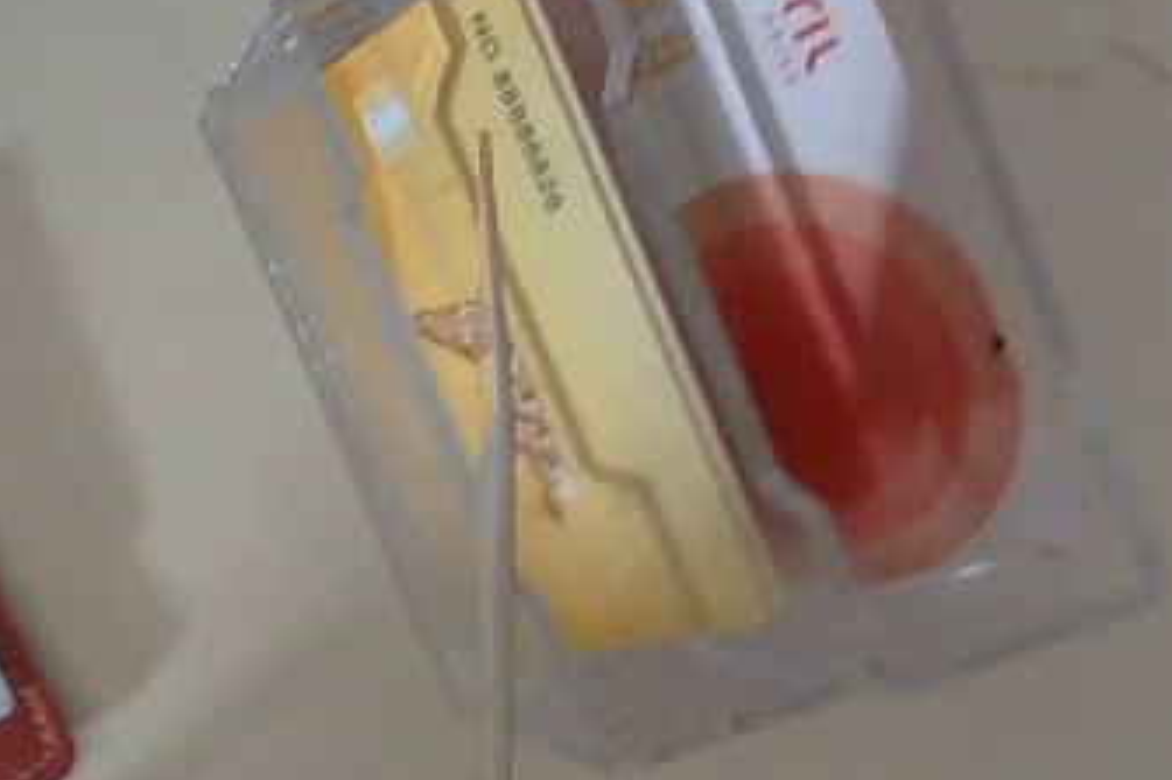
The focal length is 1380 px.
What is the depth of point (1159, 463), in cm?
21.1
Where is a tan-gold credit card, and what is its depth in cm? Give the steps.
Pixel: (638, 533)
Endpoints: (408, 9), (674, 633)
Size in pixels = √((674 - 408)² + (633 - 9)²) = 678 px
Actual size ≈ 8.5 cm
Distance from the camera = focal length · actual size / size in pixels = 1380 · 8.5 / 678 = 17.3 cm
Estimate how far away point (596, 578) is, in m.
0.18
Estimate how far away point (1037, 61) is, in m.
0.20
